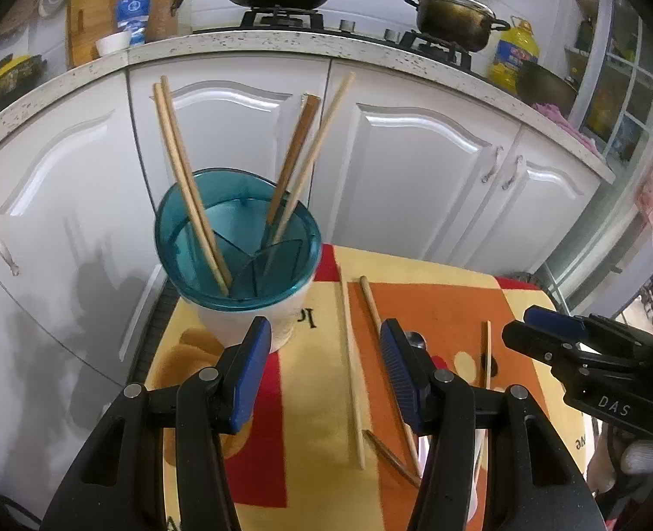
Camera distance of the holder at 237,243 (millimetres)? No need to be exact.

around 233 millimeters

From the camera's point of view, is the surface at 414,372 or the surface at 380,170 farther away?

the surface at 380,170

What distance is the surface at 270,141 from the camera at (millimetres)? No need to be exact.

around 512 millimeters

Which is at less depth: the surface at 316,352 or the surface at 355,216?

the surface at 316,352

